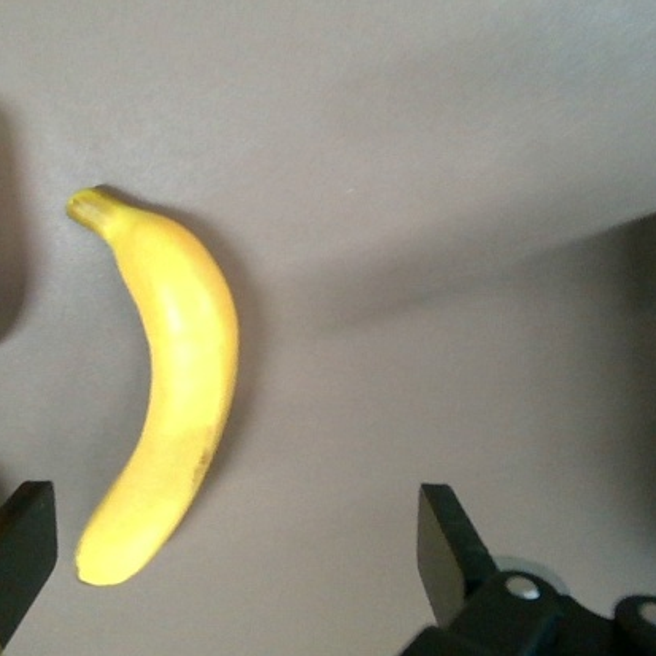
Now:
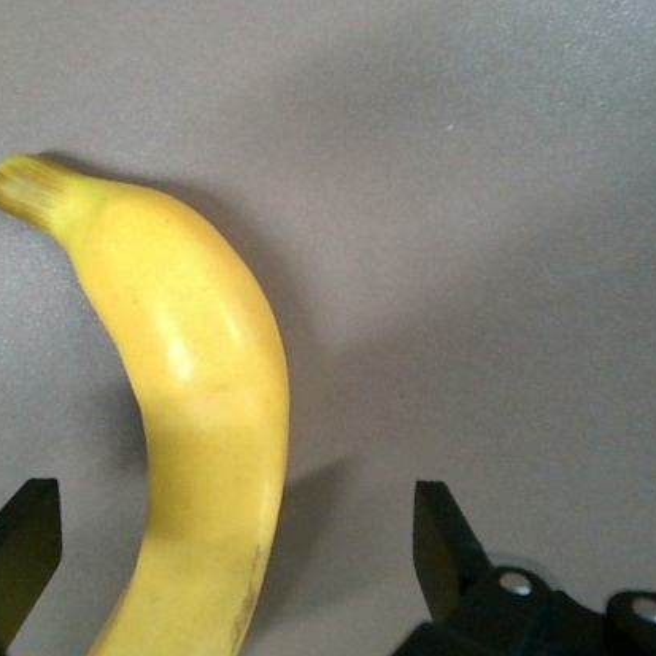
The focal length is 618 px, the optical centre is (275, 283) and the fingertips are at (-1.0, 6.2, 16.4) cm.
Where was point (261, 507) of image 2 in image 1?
[215, 405]
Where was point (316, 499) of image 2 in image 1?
[262, 400]
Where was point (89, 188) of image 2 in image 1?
[128, 215]
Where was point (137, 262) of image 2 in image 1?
[153, 263]
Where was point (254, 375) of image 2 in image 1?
[214, 332]
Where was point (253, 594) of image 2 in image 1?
[208, 454]
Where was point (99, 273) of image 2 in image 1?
[131, 267]
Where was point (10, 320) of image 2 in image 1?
[74, 284]
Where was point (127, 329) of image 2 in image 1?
[144, 299]
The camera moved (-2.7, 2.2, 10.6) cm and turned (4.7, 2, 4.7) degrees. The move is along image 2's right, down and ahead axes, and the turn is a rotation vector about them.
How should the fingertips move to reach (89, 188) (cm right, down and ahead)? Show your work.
Match in image 1: (128, 215)
Lens distortion: small
Corrected for the turn = (128, 215) rotated by (-4.7, -2, -4.7) degrees = (103, 279)
Parallax in y = 279 - 188 = 91 px
Pixels from centre = 279 - 283 = -4 px
Depth = (focal length * move down - pixels from centre * move ahead) / parallax = (618 * 2.2 - (-4) * 10.6) / 91 = (1359.6 - (-42.4)) / 91 = 1402 / 91 = 15.4 cm
Right of the camera = (x - centre x) * depth / focal length = (89 - 275) * 15.4 / 618 = -4.6 cm
Down from the camera = (y - centre y) * depth / focal length = (188 - 283) * 15.4 / 618 = -2.4 cm
From the fingertips = (right, down, depth) - fingertips = (-4.6, -2.4, 15.4) - (-1.0, 6.2, 16.4) = (-3.6, -8.6, -1.0) cm
If I closed now, would that point be between the fingertips? no
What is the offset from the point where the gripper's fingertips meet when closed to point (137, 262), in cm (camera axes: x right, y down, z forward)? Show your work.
Match in image 1: (153, 263)
Lens distortion: small
Corrected for the turn = (153, 263) rotated by (-4.7, -2, -4.7) degrees = (131, 325)
Parallax in y = 325 - 262 = 63 px
Pixels from centre = 325 - 283 = 42 px
Depth = (focal length * move down - pixels from centre * move ahead) / parallax = (618 * 2.2 - 42 * 10.6) / 63 = (1359.6 - 445.2) / 63 = 914.4 / 63 = 14.5 cm
Right of the camera = (x - centre x) * depth / focal length = (137 - 275) * 14.5 / 618 = -3.2 cm
Down from the camera = (y - centre y) * depth / focal length = (262 - 283) * 14.5 / 618 = -0.5 cm
From the fingertips = (right, down, depth) - fingertips = (-3.2, -0.5, 14.5) - (-1.0, 6.2, 16.4) = (-2.2, -6.7, -1.9) cm
If I closed now, would that point be between the fingertips? no
